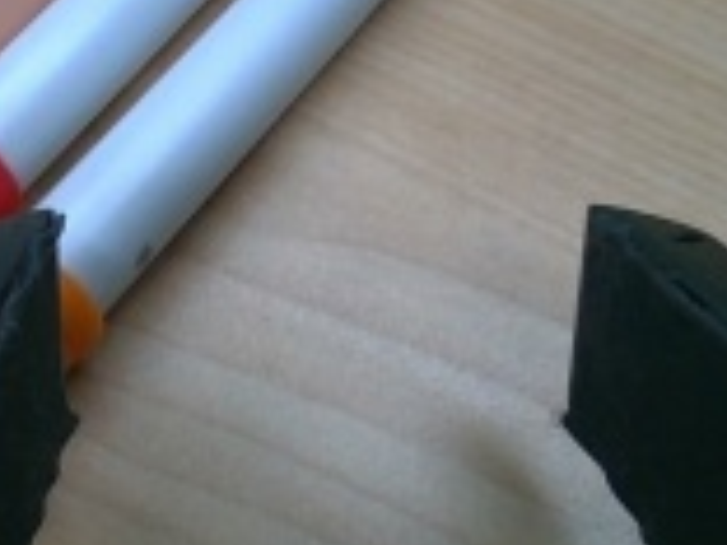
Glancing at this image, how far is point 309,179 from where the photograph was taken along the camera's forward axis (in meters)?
0.137

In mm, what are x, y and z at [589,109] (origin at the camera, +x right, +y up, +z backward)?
(32, 23, -148)

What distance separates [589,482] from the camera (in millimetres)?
122

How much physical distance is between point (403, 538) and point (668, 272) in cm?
4.8

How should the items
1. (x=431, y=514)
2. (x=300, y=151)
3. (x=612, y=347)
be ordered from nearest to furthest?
1. (x=612, y=347)
2. (x=431, y=514)
3. (x=300, y=151)

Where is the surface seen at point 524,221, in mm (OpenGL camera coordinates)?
(21, 7, -138)

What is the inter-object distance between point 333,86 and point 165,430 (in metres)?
0.056

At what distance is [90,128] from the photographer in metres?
0.135

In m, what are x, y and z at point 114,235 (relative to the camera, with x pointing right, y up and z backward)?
(-0.029, 0.004, -0.117)

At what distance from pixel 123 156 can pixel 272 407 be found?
0.035 m

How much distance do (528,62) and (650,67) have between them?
0.018 meters

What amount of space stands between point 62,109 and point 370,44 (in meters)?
0.048

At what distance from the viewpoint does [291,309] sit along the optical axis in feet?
0.418

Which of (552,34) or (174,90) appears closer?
(174,90)

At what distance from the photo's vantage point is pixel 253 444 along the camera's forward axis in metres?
0.119

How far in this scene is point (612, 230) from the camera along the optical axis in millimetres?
91

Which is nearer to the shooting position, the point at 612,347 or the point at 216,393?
the point at 612,347

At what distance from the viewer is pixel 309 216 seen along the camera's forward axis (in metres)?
0.134

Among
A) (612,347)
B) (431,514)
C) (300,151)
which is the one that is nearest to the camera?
(612,347)

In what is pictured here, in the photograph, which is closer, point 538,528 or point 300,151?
point 538,528

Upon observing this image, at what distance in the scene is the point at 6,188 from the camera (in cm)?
11.7

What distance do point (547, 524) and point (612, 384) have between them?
0.110 feet

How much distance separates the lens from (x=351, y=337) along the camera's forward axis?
0.416 ft
